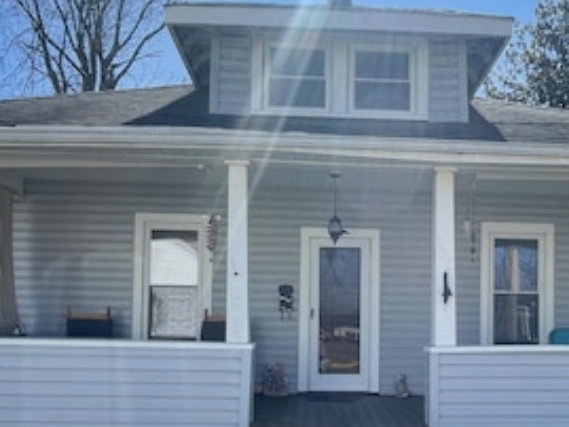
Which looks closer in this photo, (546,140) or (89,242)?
(546,140)

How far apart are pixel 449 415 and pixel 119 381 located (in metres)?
3.13

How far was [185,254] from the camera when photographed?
8.50 m

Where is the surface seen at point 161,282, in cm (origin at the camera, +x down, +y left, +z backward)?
(92, 154, -844)

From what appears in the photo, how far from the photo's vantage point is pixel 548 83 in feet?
68.0

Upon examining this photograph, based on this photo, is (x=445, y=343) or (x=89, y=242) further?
(x=89, y=242)

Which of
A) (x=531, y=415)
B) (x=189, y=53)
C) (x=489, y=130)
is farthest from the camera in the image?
(x=189, y=53)

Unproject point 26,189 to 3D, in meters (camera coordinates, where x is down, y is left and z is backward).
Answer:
(-0.23, 3.15, -8.53)

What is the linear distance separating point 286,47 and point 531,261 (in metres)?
4.19

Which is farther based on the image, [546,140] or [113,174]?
[113,174]

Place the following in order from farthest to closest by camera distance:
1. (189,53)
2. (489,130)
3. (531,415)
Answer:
(189,53) → (489,130) → (531,415)

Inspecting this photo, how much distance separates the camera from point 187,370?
5989 millimetres

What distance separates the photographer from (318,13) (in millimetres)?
8007

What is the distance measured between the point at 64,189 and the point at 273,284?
113 inches

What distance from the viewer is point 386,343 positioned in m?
8.12

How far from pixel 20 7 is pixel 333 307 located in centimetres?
1509

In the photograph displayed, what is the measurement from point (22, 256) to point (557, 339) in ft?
22.6

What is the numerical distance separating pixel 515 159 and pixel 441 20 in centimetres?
242

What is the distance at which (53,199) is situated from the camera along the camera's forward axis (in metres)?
8.58

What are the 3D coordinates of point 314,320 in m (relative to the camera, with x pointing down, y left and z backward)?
(1.40, -0.40, -8.22)

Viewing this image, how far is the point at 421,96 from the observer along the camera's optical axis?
8.00m

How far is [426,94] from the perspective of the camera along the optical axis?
800 cm

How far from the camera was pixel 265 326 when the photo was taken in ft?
27.0
